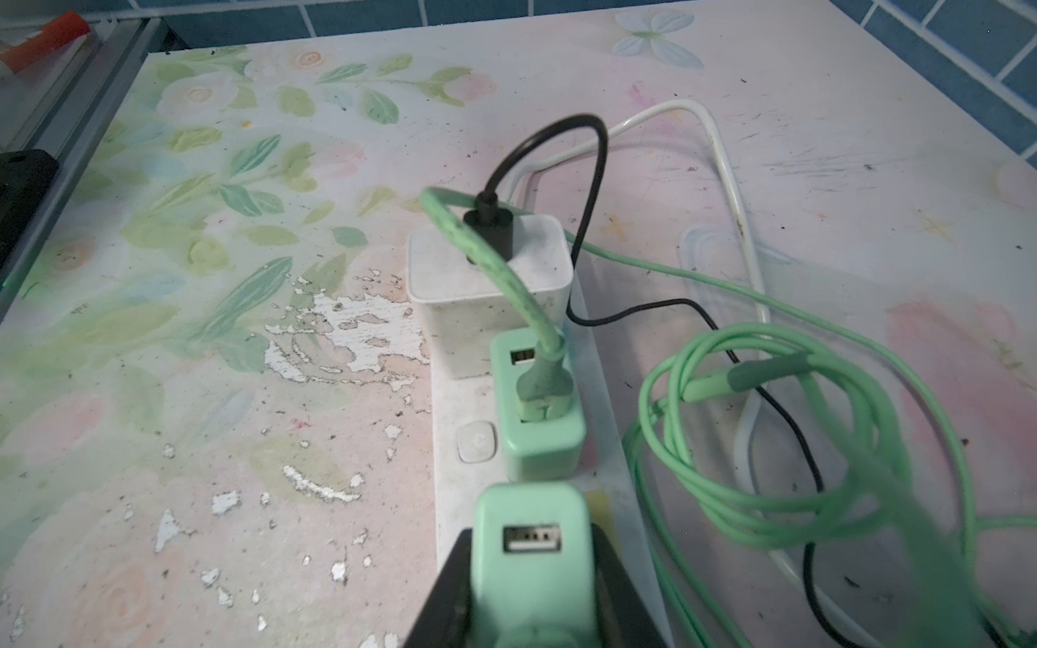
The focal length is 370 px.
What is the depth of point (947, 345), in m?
0.208
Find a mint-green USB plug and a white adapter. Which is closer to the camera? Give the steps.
Mint-green USB plug: at (534, 608), depth ≈ 7.1 cm
White adapter: at (466, 311), depth ≈ 12.0 cm
Comparison: 7.1 < 12.0
Closer: mint-green USB plug
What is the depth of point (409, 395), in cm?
19.2
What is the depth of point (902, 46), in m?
0.381
